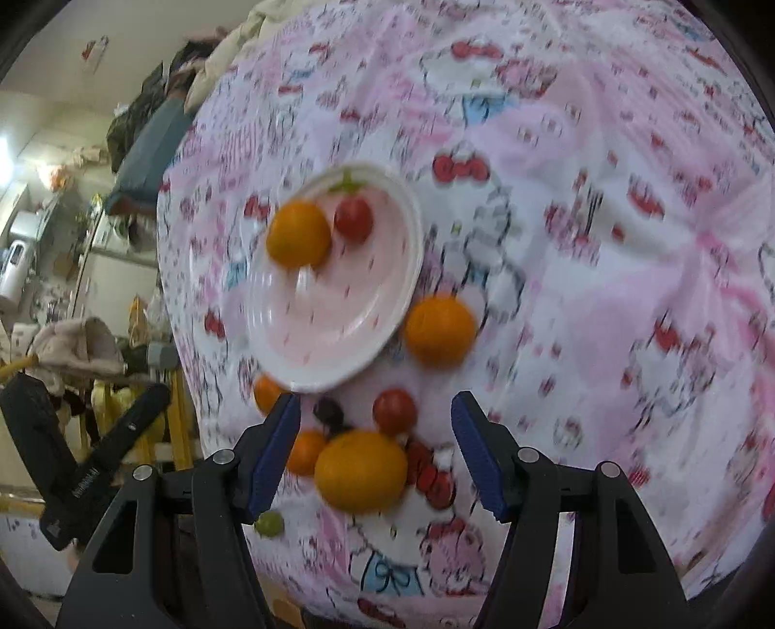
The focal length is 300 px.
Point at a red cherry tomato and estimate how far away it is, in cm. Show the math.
Pixel: (354, 219)
Endpoints: (333, 220), (374, 220)
Apparent size = 374 - 333 = 41 px
Real size ≈ 3.3 cm
Distance from the camera = focal length × real size / apparent size = 300 × 3.3 / 41 = 24.1 cm
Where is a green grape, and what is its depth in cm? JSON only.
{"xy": [269, 524], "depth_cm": 22.1}
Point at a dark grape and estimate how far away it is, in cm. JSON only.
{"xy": [328, 411], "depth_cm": 22.3}
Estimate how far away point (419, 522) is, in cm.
16.1
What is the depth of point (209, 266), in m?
0.37
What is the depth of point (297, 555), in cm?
20.7
